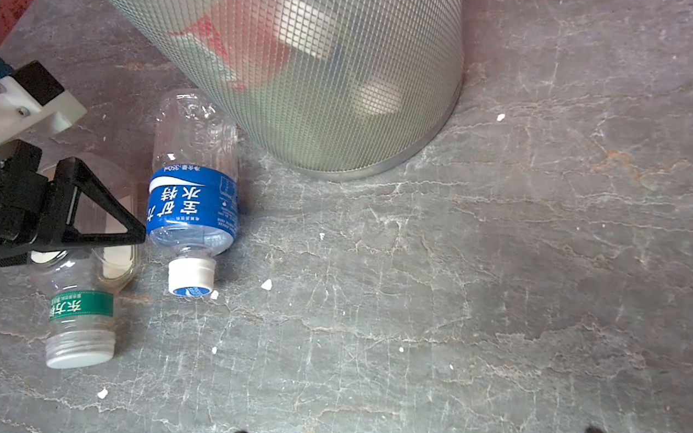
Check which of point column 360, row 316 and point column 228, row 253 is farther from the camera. point column 228, row 253
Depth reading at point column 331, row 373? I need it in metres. 0.280
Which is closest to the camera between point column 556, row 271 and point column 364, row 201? point column 556, row 271
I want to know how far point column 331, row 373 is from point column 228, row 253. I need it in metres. 0.140
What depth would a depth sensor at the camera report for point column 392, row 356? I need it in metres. 0.269
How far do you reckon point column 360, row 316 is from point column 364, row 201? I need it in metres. 0.093
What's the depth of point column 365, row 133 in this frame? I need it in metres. 0.281
